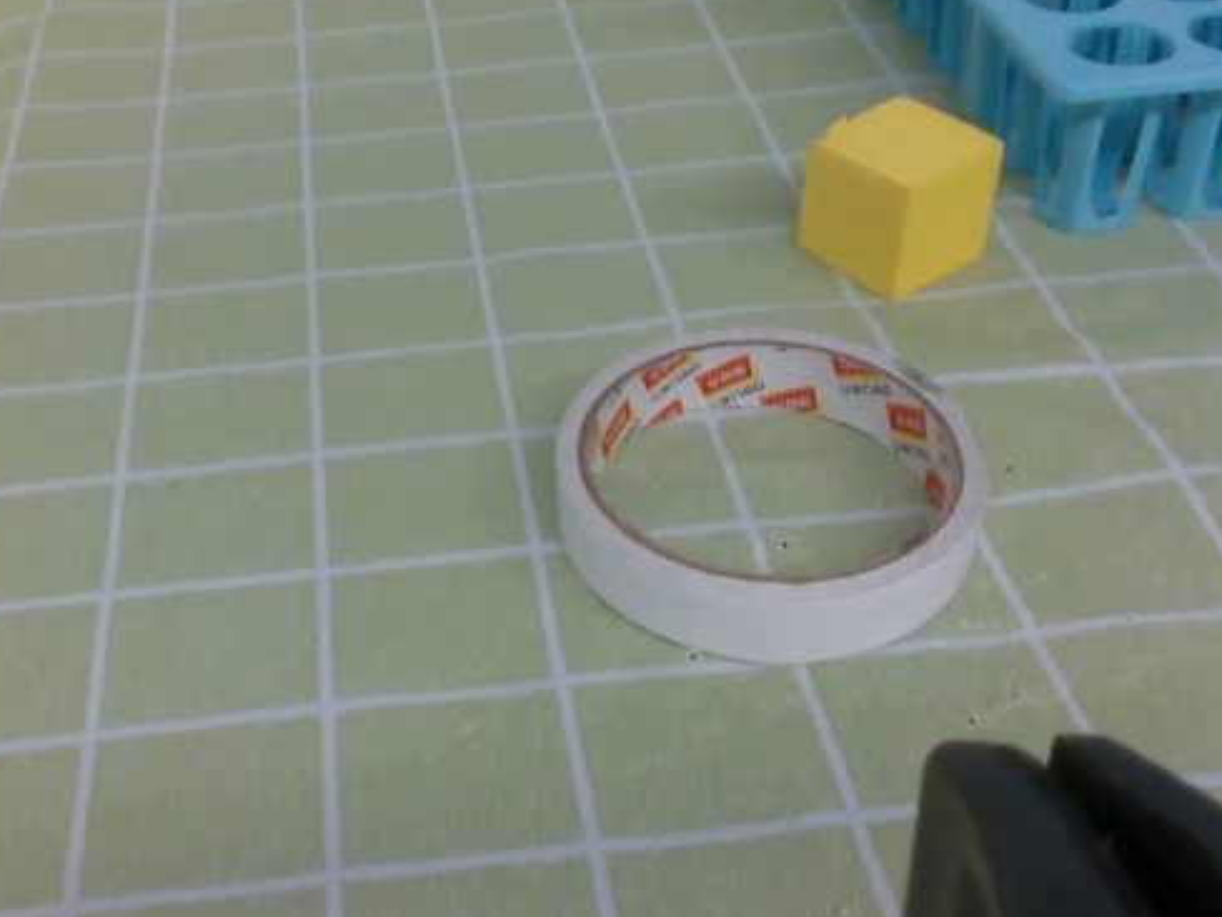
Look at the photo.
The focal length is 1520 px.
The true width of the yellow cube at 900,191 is five centimetres.
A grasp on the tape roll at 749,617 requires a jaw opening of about nine centimetres.
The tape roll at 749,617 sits thirty-one centimetres from the camera.
